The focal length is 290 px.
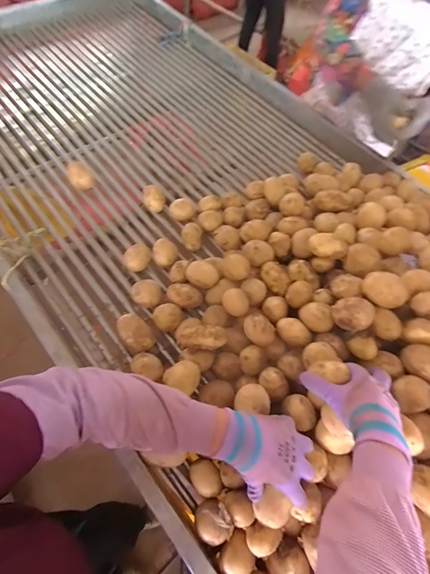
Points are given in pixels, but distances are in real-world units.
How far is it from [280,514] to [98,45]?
67.37 inches

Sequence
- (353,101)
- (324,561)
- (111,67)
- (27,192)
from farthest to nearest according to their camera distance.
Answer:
(111,67) > (353,101) > (27,192) > (324,561)

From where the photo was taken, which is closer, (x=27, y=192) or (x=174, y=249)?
(x=174, y=249)

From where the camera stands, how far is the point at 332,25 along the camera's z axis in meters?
0.783

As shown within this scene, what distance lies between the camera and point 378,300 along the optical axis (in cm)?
50.5

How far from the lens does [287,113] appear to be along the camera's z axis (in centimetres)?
104.7

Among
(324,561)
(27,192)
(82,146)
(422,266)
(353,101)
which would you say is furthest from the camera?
(82,146)

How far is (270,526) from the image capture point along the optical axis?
41.2 cm

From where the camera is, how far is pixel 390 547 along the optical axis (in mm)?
243

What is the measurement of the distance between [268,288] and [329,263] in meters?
0.139

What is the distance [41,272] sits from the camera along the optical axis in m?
0.679

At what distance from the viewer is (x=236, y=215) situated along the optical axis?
720 millimetres

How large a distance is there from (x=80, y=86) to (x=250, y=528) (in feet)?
4.686

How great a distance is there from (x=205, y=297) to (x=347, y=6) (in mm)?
836

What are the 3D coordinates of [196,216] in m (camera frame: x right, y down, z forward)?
(-0.048, -0.180, 0.747)

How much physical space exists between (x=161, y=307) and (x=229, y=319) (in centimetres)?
14.1

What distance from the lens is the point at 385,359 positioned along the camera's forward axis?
0.492 metres

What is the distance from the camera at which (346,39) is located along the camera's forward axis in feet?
2.570

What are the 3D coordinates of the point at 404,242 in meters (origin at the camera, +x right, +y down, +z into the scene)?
(0.377, -0.088, 0.579)

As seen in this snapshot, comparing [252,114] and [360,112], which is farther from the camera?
[252,114]

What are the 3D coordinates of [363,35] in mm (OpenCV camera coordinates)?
(390, -658, 762)

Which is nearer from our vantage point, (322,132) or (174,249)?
(174,249)

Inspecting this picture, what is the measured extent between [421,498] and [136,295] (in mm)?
562
